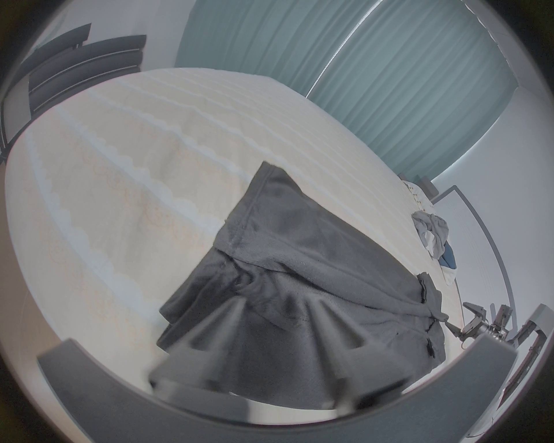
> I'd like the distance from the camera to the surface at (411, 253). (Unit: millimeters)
It's about 332 millimetres away.
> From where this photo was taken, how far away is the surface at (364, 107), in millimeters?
It's about 1048 millimetres away.
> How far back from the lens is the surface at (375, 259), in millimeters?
Roughly 203 millimetres.
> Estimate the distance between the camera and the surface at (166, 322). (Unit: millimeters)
Approximately 69 millimetres.
